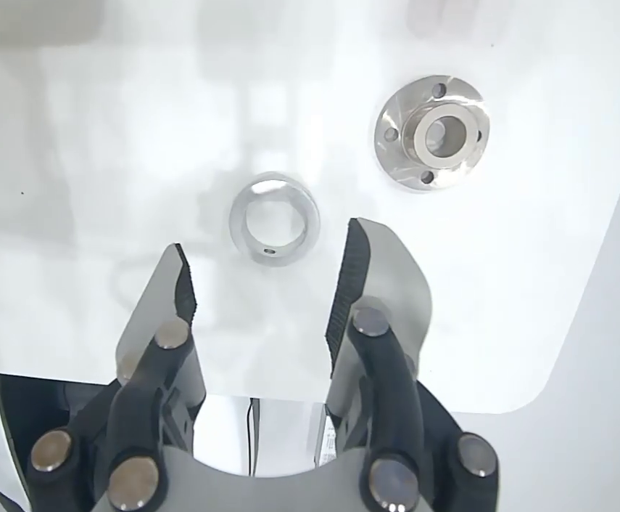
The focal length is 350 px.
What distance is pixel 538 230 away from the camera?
209mm

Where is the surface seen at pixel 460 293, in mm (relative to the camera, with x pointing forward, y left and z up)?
(225, -91, -24)

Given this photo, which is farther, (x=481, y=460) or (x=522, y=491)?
(x=522, y=491)

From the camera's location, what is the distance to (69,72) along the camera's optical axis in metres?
0.17

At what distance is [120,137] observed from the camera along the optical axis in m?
0.18

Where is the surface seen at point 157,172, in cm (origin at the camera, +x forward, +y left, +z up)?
(19.3, 8.8, 4.5)

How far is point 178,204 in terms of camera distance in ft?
0.66

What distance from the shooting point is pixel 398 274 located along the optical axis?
0.321 ft

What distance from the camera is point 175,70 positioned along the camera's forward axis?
0.17 m

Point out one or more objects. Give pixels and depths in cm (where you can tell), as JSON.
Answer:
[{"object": "white ring", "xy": [275, 216]}, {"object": "metal flange", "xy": [434, 132], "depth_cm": 17.8}]

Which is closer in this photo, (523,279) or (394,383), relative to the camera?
(394,383)

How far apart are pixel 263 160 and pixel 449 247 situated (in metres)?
0.12

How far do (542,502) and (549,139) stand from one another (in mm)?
1415

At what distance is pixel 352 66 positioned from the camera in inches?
6.85

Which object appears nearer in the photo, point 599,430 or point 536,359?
point 536,359

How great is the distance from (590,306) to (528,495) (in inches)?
25.76

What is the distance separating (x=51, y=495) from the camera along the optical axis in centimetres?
6.0

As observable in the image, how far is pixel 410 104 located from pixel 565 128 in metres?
0.09
